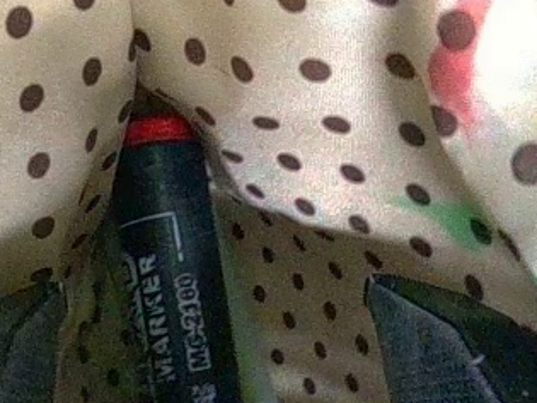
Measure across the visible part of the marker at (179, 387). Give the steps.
Real size ≈ 1.8 cm
Endpoints: (147, 393), (238, 378)
Size in pixels = √((238 − 147)² + (393 − 378)²) = 92 px
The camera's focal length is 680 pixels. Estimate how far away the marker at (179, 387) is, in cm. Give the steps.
Depth = focal length × real size / size in pixels = 680 × 1.8 / 92 = 13.3 cm
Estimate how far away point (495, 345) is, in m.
0.076
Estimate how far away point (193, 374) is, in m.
0.131
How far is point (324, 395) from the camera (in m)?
0.148
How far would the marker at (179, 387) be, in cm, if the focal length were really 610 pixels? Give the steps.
Depth = focal length × real size / size in pixels = 610 × 1.8 / 92 = 11.9 cm
